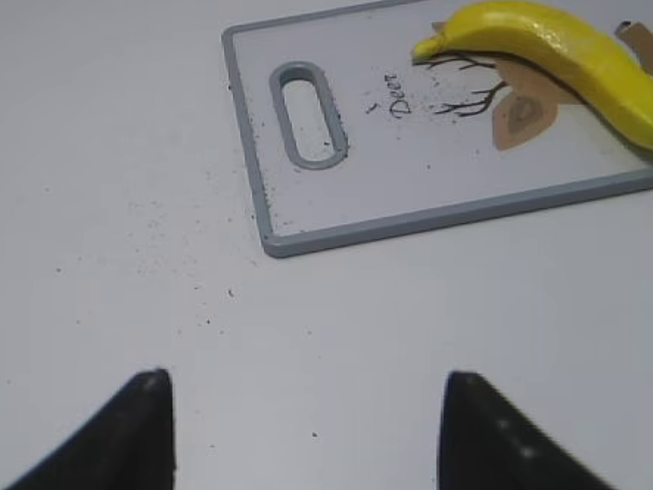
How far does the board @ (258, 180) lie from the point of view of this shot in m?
0.462 metres.

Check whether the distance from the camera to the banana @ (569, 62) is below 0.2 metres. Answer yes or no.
No.

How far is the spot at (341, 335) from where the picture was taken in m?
0.395 metres.

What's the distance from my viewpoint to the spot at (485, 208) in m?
0.439 metres.

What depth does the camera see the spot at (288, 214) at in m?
0.443 metres.

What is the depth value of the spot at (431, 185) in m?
0.452 metres.

